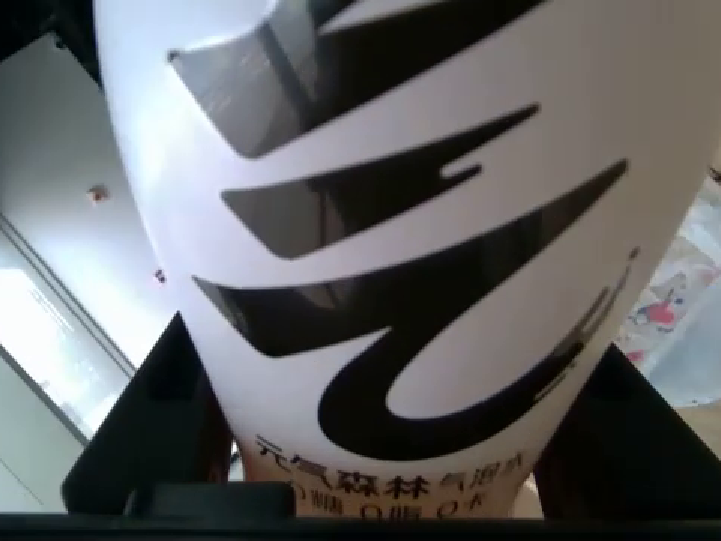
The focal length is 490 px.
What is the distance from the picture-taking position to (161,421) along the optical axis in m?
0.08

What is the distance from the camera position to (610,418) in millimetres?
80

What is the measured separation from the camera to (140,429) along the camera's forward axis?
7.6 centimetres

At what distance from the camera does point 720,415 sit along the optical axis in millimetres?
346

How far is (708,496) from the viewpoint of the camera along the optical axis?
0.07 m

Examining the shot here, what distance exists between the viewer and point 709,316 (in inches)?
14.24

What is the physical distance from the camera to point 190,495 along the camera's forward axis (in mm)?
62

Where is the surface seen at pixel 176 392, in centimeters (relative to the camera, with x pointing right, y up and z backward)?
(-3.2, -2.1, -8.4)

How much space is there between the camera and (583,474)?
0.259 ft

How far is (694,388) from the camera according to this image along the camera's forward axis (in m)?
0.34
